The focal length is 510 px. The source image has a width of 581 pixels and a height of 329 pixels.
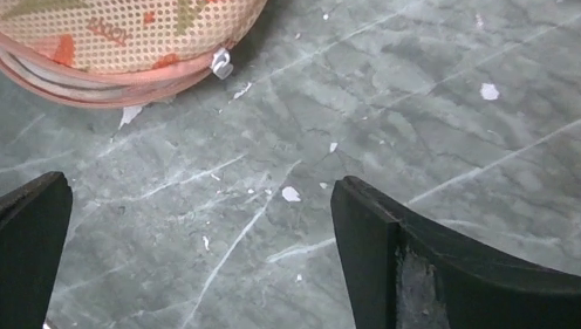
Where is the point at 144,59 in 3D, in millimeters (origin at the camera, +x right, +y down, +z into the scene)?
(-60, -43, 200)

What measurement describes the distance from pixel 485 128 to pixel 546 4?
0.056 m

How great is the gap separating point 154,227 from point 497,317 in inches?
7.83

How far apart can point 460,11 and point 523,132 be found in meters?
0.057

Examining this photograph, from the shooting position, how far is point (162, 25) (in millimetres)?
199

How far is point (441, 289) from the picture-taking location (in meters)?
0.082

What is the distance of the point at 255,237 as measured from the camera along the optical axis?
238 mm

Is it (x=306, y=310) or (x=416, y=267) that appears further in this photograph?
(x=306, y=310)

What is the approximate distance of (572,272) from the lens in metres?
0.225

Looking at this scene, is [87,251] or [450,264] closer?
[450,264]

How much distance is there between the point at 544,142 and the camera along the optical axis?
222mm

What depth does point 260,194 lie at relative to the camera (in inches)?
9.30

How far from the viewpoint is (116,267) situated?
0.247m

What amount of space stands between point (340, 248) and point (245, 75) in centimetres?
11.4

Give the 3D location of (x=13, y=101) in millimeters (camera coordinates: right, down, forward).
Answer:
(-145, -33, 247)

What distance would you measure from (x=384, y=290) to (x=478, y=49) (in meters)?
0.148

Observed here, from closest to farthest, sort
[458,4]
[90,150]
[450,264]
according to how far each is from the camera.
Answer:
[450,264]
[458,4]
[90,150]

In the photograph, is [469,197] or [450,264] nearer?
[450,264]

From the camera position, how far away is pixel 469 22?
22.1 centimetres

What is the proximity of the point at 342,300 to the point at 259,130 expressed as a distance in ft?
0.276

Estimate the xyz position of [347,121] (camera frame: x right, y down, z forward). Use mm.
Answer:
(24, -20, 230)

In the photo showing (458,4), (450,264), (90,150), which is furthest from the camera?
(90,150)

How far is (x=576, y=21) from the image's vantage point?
21.7 centimetres
